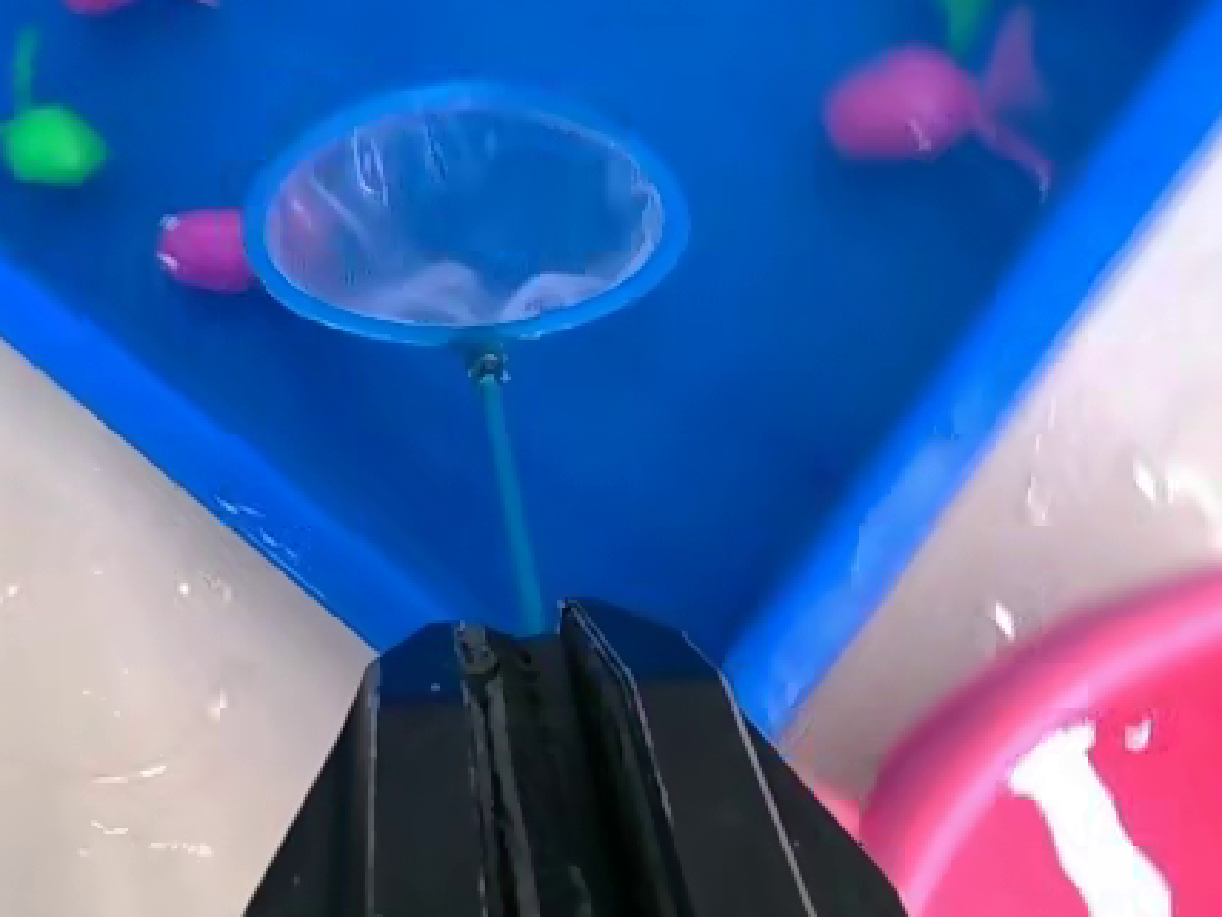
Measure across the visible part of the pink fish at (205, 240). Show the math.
True size ≈ 1.6 cm
Opposite edges: (205, 209), (205, 289)
Apparent size = 289 − 209 = 80 px
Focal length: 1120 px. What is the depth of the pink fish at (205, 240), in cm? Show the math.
Distance from the camera = focal length × true size / apparent size = 1120 × 1.6 / 80 = 22.4 cm
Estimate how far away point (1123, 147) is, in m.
0.152
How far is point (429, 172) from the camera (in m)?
0.186
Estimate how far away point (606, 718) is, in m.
0.070
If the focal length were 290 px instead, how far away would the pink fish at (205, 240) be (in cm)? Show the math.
Distance from the camera = focal length × true size / apparent size = 290 × 1.6 / 80 = 5.8 cm
